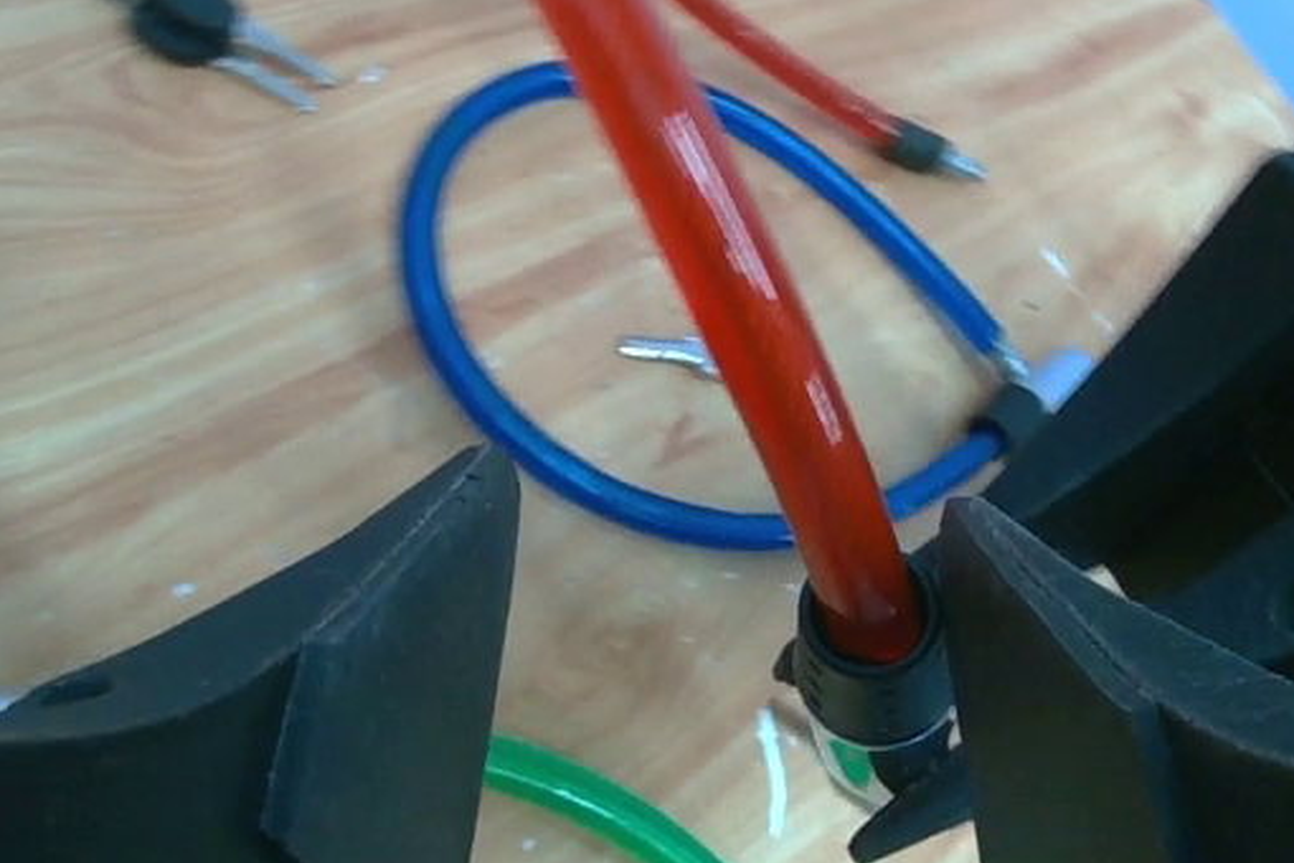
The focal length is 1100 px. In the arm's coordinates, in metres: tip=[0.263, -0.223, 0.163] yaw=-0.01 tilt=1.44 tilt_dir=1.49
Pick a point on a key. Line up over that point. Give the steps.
Key: at (194, 29)
Going straight down, the gripper lands at: (719, 507)
Gap right in the picture: about -0.104 m
Gap up in the picture: about 0.179 m
Picture right, in the arm's axes = (cos(yaw), sin(yaw)) = (cos(-0.01), sin(-0.01)) = (1.000, -0.010)
Picture up, in the arm's axes = (-sin(yaw), cos(yaw)) = (0.010, 1.000)
Move = gap right * picture right + gap up * picture up = -0.104 * (1.000, -0.010) + 0.179 * (0.010, 1.000) = (-0.102, 0.180) m
Target = tip + move = (0.263, -0.223) + (-0.102, 0.180) = (0.161, -0.043) m
Length of the move = sqrt((-0.102)^2 + 0.180^2) = 0.207 m
Lined up before the move (within 0.02 m)? 0.207 >= 0.02, so no
